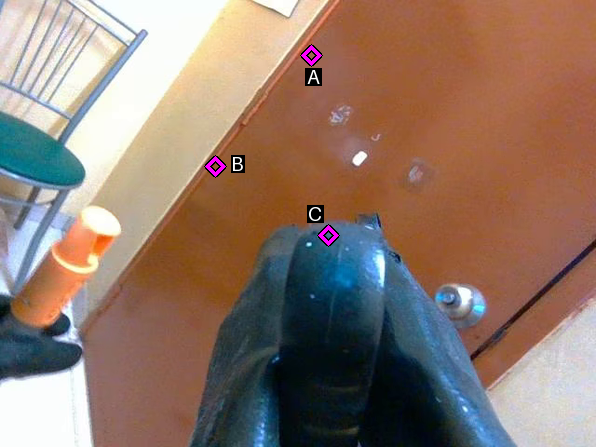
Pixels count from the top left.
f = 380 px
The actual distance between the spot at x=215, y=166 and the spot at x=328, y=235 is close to 39.9 inches.
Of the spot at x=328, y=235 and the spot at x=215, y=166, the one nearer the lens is the spot at x=328, y=235.
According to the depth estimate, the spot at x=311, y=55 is 36.5 inches from the camera.
